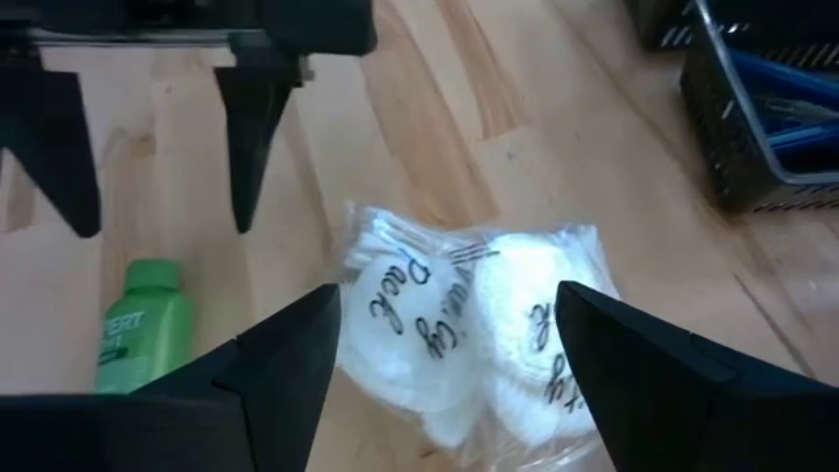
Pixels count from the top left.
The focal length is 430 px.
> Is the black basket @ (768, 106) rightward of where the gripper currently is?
yes
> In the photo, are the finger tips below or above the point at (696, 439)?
above
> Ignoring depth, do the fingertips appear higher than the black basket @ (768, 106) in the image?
no
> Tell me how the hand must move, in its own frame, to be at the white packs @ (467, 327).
right: 0.8 centimeters / down: 3.6 centimeters / forward: 4.5 centimeters
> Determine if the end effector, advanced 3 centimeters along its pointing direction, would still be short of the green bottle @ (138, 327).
yes
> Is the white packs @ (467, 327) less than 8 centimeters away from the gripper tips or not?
yes
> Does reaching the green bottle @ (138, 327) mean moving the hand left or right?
left
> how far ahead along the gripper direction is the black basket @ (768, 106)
roughly 13.1 centimeters
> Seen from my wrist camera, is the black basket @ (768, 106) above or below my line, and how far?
up: 4.0 centimeters
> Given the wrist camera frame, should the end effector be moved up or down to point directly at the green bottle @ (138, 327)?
down
